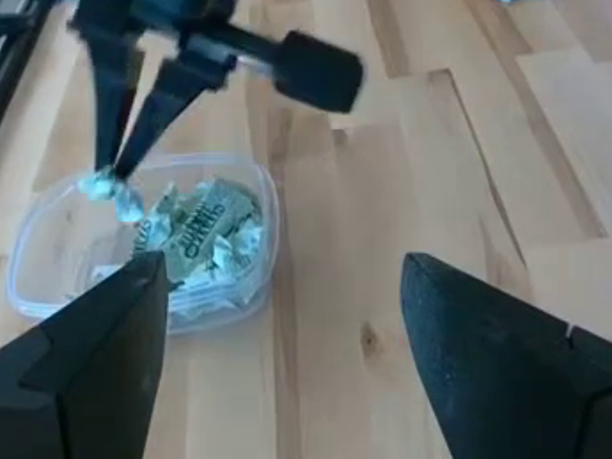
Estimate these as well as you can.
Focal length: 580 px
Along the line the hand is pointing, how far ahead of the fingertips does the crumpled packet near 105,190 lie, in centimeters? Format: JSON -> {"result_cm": 16.0}
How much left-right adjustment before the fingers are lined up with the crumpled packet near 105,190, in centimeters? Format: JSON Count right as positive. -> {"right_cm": -7.2}
